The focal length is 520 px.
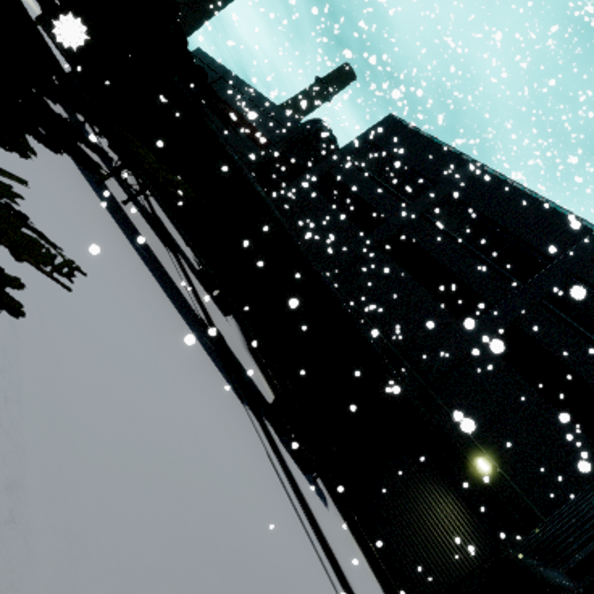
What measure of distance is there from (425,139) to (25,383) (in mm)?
28426

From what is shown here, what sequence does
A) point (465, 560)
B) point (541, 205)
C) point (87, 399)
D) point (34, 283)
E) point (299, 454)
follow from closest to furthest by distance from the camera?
point (87, 399), point (34, 283), point (299, 454), point (465, 560), point (541, 205)

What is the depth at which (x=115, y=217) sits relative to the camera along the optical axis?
53.1 ft

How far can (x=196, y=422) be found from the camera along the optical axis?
1003 cm

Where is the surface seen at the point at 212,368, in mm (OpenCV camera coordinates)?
(-2331, 1967, 14526)

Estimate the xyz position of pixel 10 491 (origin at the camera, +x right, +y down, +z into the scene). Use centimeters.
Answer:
(-228, 154, 426)

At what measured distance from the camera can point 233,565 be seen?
7.32 m

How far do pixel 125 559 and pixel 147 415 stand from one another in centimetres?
307

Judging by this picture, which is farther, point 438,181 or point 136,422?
point 438,181

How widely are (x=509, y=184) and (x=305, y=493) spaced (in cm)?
1891

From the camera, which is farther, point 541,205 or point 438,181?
point 438,181

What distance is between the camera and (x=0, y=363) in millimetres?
5283

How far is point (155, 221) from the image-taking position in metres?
23.7

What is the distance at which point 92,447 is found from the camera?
235 inches

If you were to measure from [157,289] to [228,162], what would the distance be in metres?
4.44

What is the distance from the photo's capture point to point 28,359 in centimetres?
596

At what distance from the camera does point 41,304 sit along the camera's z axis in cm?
723

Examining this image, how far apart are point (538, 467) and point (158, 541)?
15.0 meters

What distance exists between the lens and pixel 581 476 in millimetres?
16433

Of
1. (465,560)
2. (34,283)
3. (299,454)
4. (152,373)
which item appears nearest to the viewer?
(34,283)

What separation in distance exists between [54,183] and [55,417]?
8.16 metres

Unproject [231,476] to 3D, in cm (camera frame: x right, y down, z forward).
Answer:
(-121, 334, 983)

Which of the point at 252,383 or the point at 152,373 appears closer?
the point at 152,373
